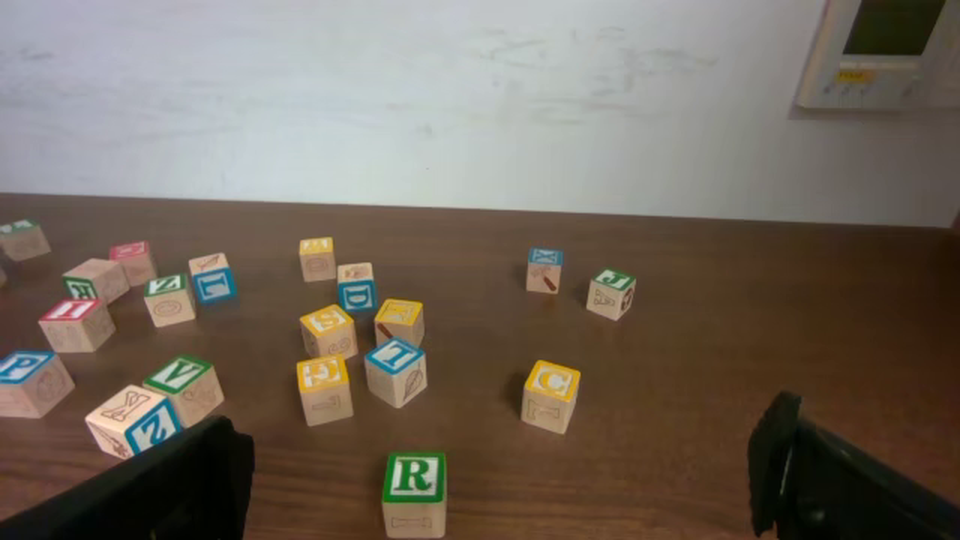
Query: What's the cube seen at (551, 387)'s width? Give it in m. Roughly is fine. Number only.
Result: 0.03
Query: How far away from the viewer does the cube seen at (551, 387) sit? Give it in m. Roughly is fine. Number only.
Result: 0.31
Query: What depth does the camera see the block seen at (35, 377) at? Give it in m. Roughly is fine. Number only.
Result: 0.31
